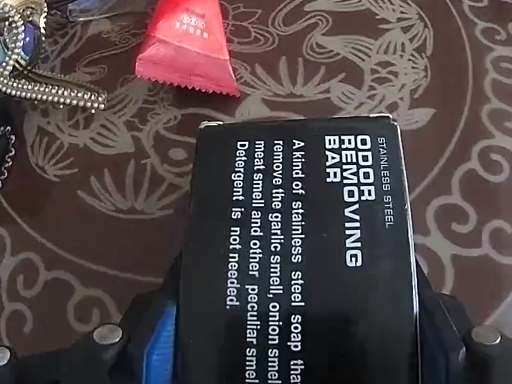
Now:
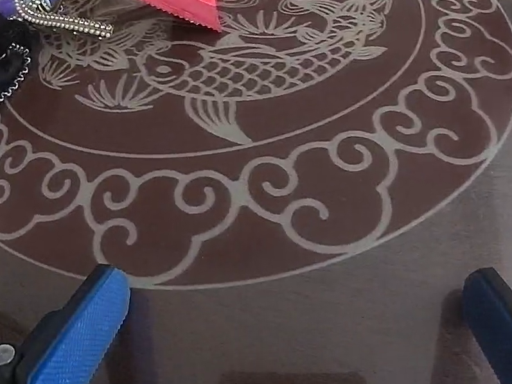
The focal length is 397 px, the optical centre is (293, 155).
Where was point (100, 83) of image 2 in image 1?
[104, 173]
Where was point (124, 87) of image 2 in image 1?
[134, 181]
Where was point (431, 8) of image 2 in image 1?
[476, 42]
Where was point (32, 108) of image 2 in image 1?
[31, 206]
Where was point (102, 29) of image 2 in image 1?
[93, 100]
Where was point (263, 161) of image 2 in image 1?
hidden
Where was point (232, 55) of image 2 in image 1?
hidden
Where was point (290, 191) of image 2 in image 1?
hidden
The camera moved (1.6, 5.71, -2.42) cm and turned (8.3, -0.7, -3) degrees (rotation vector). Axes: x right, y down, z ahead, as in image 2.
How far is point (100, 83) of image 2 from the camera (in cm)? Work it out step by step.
Same point in image 1: (104, 173)
Lens distortion: too large to triangulate
Depth by eye: about 16.5 cm
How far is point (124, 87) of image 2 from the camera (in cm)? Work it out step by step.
Same point in image 1: (134, 181)
Lens distortion: too large to triangulate
Depth by eye: about 16.3 cm
